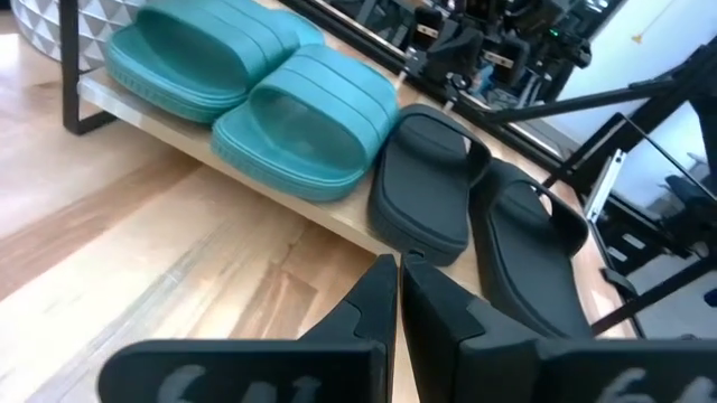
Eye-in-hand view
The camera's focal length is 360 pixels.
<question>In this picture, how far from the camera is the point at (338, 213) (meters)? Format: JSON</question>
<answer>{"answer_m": 0.267}</answer>
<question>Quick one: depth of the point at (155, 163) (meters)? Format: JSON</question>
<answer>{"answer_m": 0.274}</answer>
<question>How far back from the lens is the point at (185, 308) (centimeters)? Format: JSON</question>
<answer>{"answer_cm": 21.2}</answer>
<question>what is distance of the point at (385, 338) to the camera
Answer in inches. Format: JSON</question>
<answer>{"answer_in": 2.4}</answer>
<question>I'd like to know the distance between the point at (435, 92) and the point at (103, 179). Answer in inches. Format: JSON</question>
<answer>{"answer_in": 23.9}</answer>
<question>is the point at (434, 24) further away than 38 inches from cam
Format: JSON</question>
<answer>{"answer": false}</answer>
